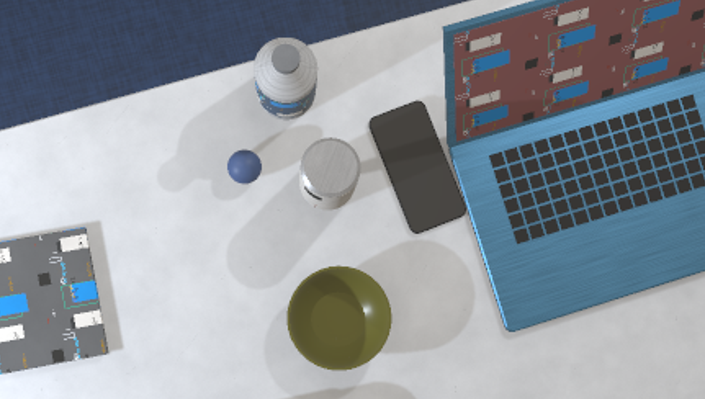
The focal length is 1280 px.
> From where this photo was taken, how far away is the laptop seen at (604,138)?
1.53 metres
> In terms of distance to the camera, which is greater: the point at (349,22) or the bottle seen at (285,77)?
The point at (349,22)
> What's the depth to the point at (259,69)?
1.41 metres
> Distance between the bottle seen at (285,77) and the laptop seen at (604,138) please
0.40 metres
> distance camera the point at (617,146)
1.53 metres
